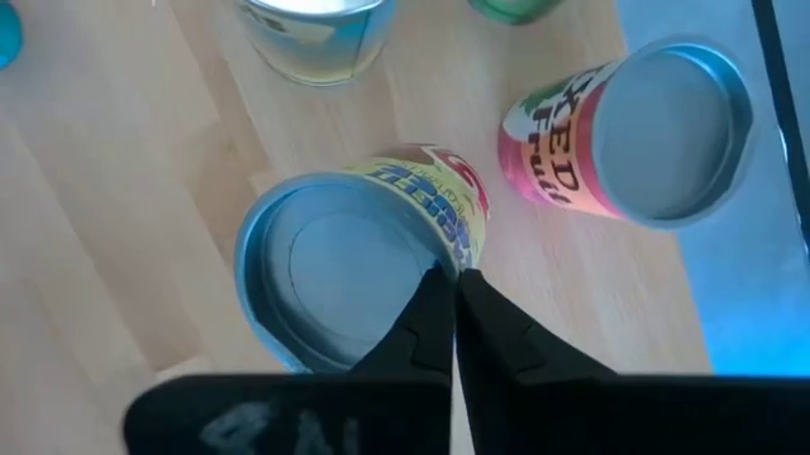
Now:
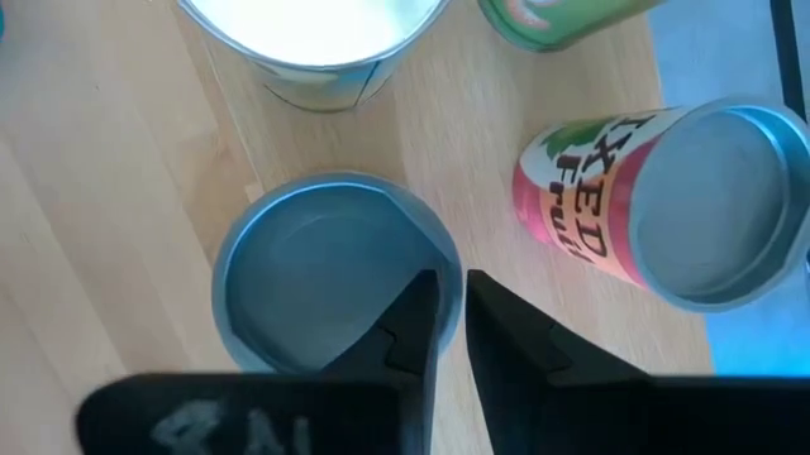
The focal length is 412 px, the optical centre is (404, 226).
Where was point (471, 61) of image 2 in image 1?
[452, 36]
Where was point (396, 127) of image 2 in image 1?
[389, 99]
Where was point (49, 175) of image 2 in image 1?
[69, 178]
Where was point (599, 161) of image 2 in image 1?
[566, 105]
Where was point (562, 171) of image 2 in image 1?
[538, 122]
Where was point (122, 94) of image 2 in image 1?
[133, 98]
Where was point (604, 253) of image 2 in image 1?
[576, 186]
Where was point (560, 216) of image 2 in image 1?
[538, 162]
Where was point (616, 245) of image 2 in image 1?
[586, 176]
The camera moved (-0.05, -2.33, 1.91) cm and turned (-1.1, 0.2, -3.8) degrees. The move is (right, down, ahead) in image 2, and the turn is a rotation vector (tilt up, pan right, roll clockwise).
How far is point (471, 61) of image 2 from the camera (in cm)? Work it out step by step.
In image 1: (452, 36)
Lens distortion: small
With the camera's turn undone = (452, 36) rotated by (1.1, -0.2, 3.8) degrees = (464, 30)
Disparity in y = 30 - 61 = -31 px
Pixels from centre = 30 - 226 = -196 px
Depth = (focal length * move down - pixels from centre * move ahead) / disparity = (412 * (-2.33) - (-196) * 1.91) / (-31) = (-959.96 - (-374.36)) / (-31) = -585.6 / (-31) = 18.9 cm
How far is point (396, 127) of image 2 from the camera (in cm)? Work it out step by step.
In image 1: (389, 99)
Lens distortion: small
With the camera's turn undone = (389, 99) rotated by (1.1, -0.2, 3.8) degrees = (396, 90)
Disparity in y = 90 - 127 = -37 px
Pixels from centre = 90 - 226 = -136 px
Depth = (focal length * move down - pixels from centre * move ahead) / disparity = (412 * (-2.33) - (-136) * 1.91) / (-37) = (-959.96 - (-259.76)) / (-37) = -700.2 / (-37) = 18.9 cm
